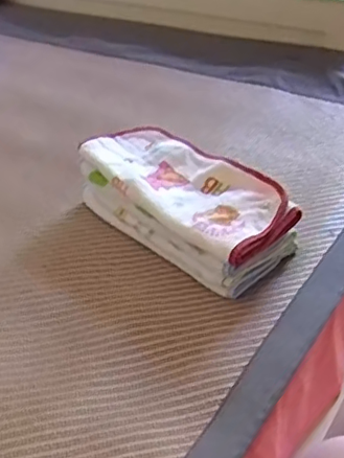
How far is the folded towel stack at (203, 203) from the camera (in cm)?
70.0
